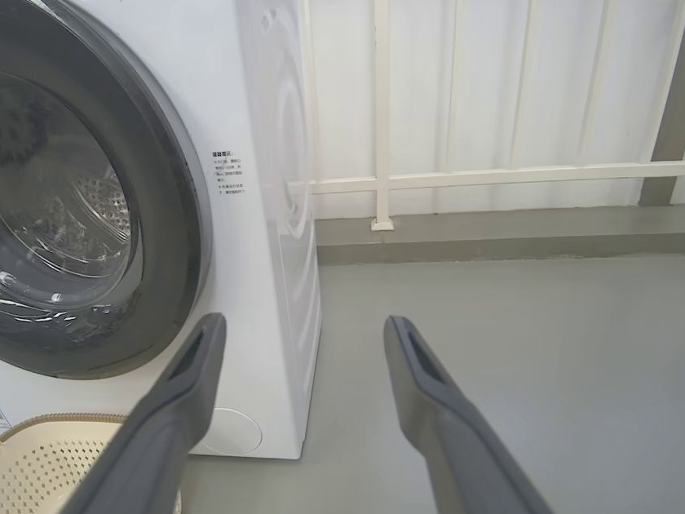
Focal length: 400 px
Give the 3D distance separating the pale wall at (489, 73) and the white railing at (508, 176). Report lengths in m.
0.299m
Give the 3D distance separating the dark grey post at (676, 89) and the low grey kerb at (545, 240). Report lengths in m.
0.515m
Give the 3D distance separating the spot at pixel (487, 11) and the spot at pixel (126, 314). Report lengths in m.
1.161m
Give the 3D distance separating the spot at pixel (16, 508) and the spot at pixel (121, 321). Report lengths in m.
0.351m
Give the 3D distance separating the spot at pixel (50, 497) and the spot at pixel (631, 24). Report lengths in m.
1.656m
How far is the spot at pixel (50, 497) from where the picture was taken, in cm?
55.5cm
